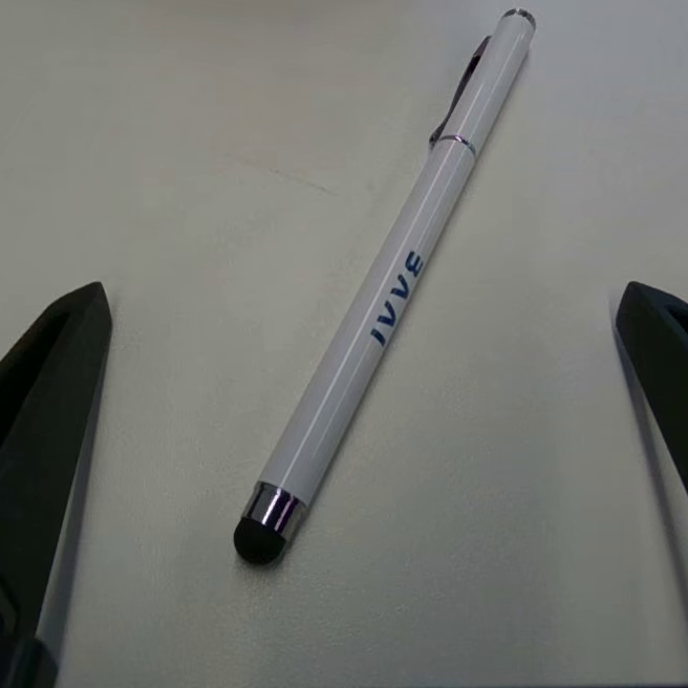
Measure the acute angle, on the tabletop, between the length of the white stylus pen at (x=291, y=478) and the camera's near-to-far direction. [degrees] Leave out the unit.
19

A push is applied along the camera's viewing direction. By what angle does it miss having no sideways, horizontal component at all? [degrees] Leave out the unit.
28

